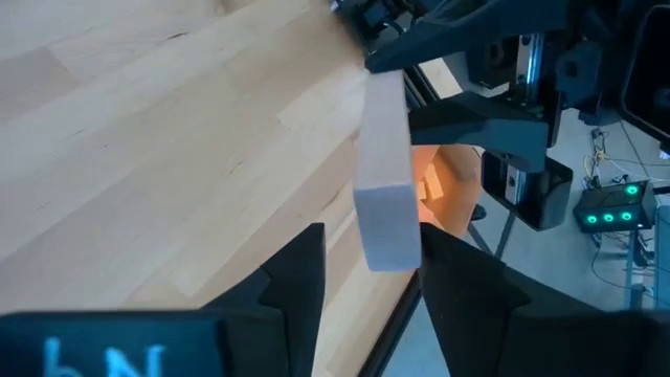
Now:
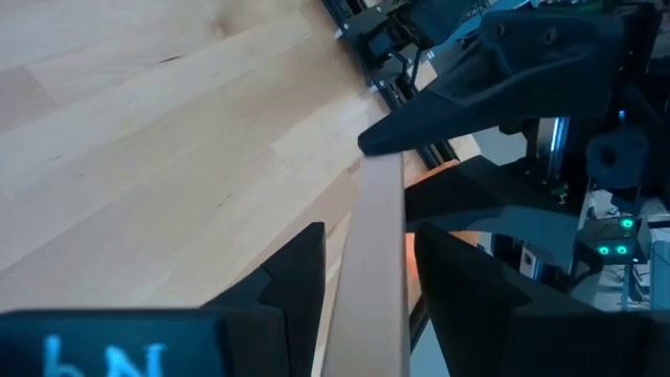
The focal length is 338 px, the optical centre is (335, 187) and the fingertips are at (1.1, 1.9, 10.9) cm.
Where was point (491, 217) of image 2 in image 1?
[477, 130]
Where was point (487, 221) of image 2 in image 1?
[474, 134]
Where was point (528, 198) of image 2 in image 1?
[508, 114]
